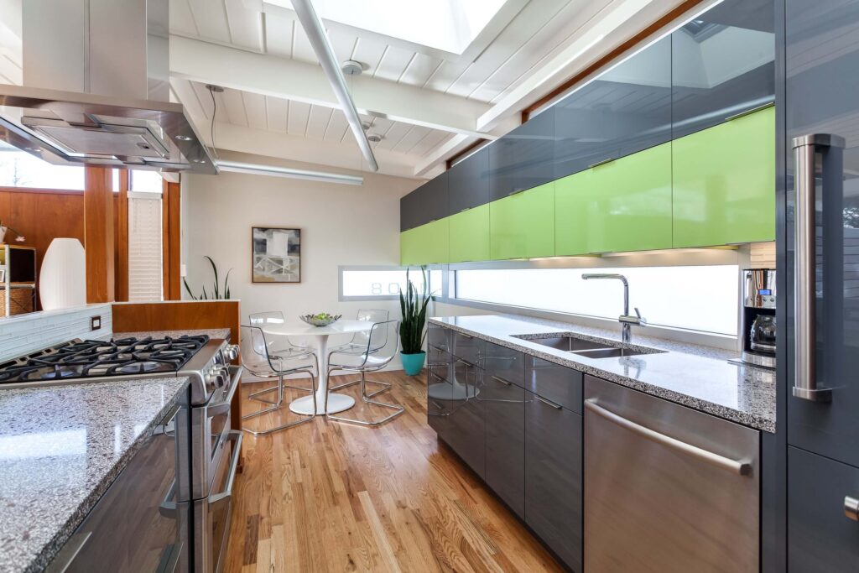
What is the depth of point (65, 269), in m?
2.035
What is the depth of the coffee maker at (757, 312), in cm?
141.1
